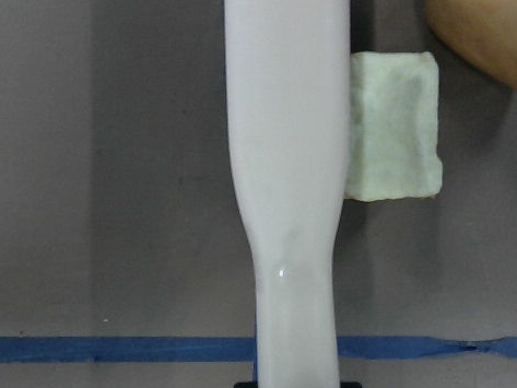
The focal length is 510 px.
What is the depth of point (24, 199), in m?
0.196
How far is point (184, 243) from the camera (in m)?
0.205
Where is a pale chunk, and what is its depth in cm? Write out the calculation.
Location: (394, 162)
Edge pixels: (394, 54), (394, 198)
Size in pixels = 198 - 54 = 144 px
Actual size ~ 5.1 cm
Depth = focal length * actual size / size in pixels = 510 * 5.1 / 144 = 18.1 cm
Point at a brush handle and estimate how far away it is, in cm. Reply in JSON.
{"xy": [288, 18], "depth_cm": 14.7}
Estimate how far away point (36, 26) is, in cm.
19.5
